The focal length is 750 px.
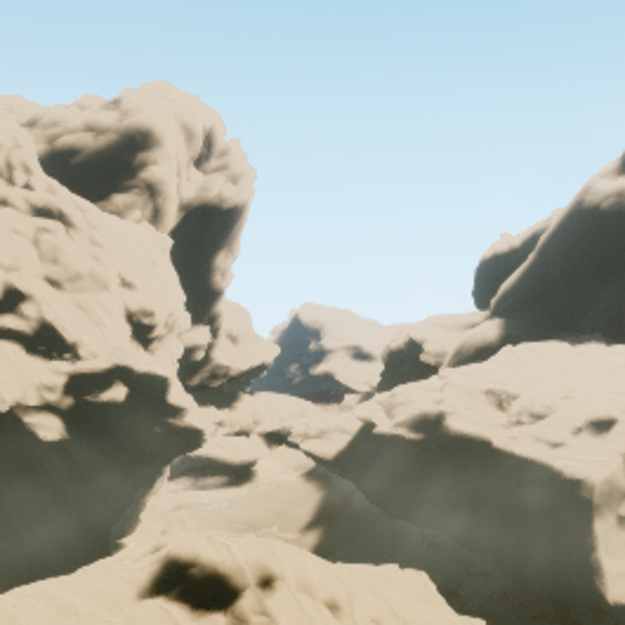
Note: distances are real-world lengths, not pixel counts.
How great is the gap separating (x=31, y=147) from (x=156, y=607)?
2379 inches

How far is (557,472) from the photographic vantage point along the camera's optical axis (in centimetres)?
4658

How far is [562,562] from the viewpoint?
43.1 meters

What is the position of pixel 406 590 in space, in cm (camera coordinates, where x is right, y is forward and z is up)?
(422, 3182, -1236)

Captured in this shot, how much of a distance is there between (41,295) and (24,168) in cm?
1651

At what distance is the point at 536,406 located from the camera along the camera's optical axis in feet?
176

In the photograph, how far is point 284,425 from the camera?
6777 cm

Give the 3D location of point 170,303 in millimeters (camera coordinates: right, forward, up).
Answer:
(-11959, 71851, 263)

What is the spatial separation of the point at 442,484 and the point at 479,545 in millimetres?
5456

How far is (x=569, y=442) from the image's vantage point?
161ft

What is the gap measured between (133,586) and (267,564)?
3976 mm

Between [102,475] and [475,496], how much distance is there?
2709 cm

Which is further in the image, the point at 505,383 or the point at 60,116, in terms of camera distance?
the point at 60,116

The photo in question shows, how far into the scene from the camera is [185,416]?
58527 millimetres

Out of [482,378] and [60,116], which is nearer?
[482,378]

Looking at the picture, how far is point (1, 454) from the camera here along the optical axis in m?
55.5

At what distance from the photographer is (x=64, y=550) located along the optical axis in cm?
5511

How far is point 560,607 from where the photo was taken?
43.7 metres

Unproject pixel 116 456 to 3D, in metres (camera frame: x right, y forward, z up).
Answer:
(-13.58, 57.11, -10.83)

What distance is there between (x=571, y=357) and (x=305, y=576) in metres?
49.1
